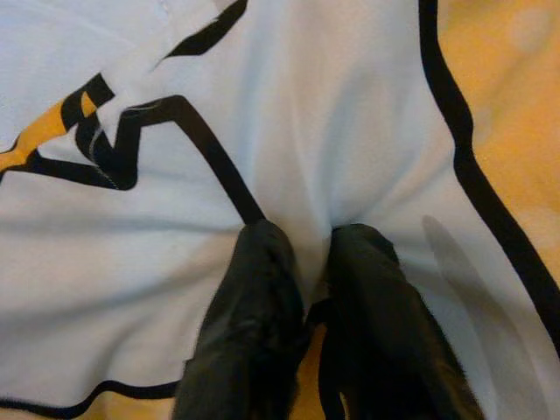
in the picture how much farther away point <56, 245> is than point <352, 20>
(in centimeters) 2.3
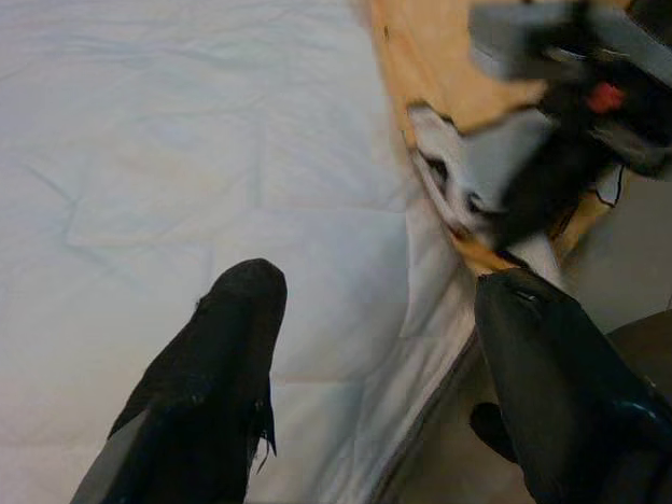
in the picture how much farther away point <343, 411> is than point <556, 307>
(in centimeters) 18.0
